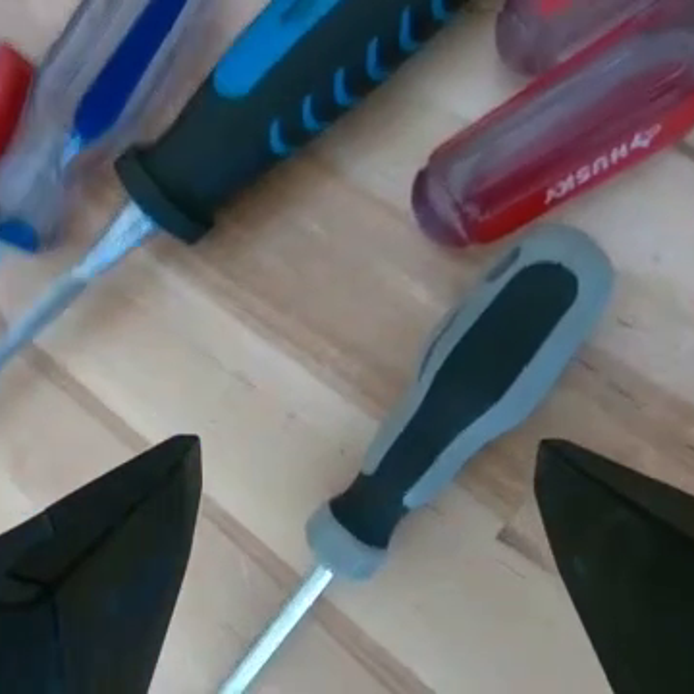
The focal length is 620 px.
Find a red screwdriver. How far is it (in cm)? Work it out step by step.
Position in the image: (625, 97)
Edges: (620, 41), (676, 142)
Apparent size = √((676 - 620)² + (142 - 41)²) = 115 px
Actual size ≈ 2.6 cm
Depth = focal length × actual size / apparent size = 620 × 2.6 / 115 = 14.0 cm
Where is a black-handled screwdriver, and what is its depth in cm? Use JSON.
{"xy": [506, 344], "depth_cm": 14.1}
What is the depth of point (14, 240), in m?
0.18
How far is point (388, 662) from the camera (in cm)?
17.4
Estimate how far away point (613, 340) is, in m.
0.16
